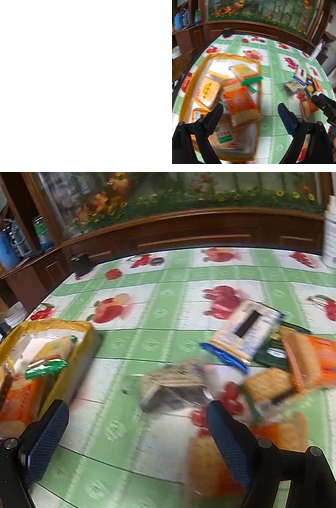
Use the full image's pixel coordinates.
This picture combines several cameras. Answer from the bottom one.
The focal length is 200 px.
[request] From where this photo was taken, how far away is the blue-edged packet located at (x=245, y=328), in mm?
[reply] 239 mm
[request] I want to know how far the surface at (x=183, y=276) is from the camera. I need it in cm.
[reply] 39.7 cm
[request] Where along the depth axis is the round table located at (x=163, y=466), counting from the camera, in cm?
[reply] 16.3 cm
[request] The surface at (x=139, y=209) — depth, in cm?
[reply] 102.3 cm
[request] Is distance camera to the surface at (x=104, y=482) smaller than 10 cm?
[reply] Nope
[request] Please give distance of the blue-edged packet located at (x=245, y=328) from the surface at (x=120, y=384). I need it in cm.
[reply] 17.0 cm
